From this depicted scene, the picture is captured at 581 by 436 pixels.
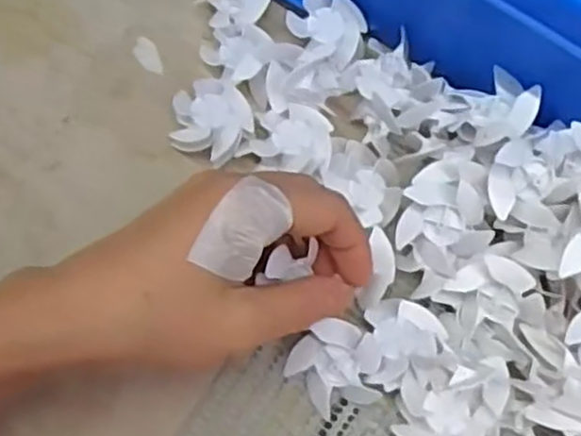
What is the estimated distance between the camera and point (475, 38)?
14.17 inches

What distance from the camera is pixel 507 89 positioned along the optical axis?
1.104 ft

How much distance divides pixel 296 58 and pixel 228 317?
15.0cm

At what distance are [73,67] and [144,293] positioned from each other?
0.556 feet

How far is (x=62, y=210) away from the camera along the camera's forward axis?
1.155ft

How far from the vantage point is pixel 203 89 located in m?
0.353

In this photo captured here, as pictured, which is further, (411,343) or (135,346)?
(411,343)

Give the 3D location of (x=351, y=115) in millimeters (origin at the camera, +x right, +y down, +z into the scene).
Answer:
(31, -52, 375)

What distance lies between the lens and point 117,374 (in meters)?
0.321

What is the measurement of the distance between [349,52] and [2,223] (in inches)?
7.37

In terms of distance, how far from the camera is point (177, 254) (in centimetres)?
26.0

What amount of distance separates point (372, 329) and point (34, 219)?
0.543 feet

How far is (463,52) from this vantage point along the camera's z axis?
36.7cm

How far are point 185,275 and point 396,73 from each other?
0.166 meters

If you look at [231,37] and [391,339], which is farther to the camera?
[231,37]

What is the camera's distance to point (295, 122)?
1.136 ft

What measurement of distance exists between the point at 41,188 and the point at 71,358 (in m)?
0.123

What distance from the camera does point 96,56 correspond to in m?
0.376

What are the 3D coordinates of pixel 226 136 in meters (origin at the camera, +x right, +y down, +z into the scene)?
(-0.030, -0.039, 0.352)

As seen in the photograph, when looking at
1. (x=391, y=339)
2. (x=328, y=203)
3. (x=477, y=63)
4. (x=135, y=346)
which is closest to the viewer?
(x=135, y=346)

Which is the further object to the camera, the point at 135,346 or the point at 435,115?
the point at 435,115

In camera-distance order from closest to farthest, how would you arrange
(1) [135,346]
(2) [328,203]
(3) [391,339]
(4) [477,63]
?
1. (1) [135,346]
2. (2) [328,203]
3. (3) [391,339]
4. (4) [477,63]

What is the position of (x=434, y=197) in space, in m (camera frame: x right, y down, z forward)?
(0.063, -0.009, 0.330)
